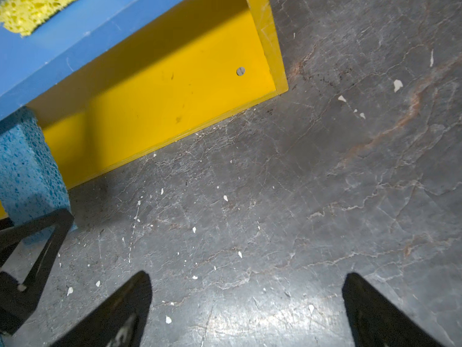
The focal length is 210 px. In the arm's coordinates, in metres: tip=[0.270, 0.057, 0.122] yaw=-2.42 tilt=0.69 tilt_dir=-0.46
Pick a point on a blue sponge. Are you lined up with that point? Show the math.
Blue sponge: pixel (23, 177)
Where the gripper would land if lowered vertically: (286, 239)
Gap right in the image ≈ -0.227 m
Gap up in the image ≈ 0.053 m
Image right, in the arm's axes = (cos(yaw), sin(yaw)) = (cos(-2.42), sin(-2.42)) = (-0.751, -0.661)
Image up, in the arm's axes = (-sin(yaw), cos(yaw)) = (0.661, -0.751)
Move = gap right * image right + gap up * image up = -0.227 * (-0.751, -0.661) + 0.053 * (0.661, -0.751) = (0.206, 0.110) m
Target = tip + move = (0.270, 0.057) + (0.206, 0.110) = (0.476, 0.167) m
Distance to move = sqrt(0.206^2 + 0.110^2) = 0.234 m
Lined up (within 0.02 m)? 0.234 >= 0.02, so no
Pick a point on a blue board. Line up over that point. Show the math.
Blue board: pixel (15, 66)
Where the gripper would land if lowered vertically: (286, 239)
Gap right in the image ≈ -0.141 m
Gap up in the image ≈ 0.109 m
Image right, in the arm's axes = (cos(yaw), sin(yaw)) = (cos(-2.42), sin(-2.42)) = (-0.751, -0.661)
Image up, in the arm's axes = (-sin(yaw), cos(yaw)) = (0.661, -0.751)
Move = gap right * image right + gap up * image up = -0.141 * (-0.751, -0.661) + 0.109 * (0.661, -0.751) = (0.178, 0.011) m
Target = tip + move = (0.270, 0.057) + (0.178, 0.011) = (0.448, 0.068) m
Distance to move = sqrt(0.178^2 + 0.011^2) = 0.178 m
Lined up already (within 0.02 m)? 0.178 >= 0.02, so no
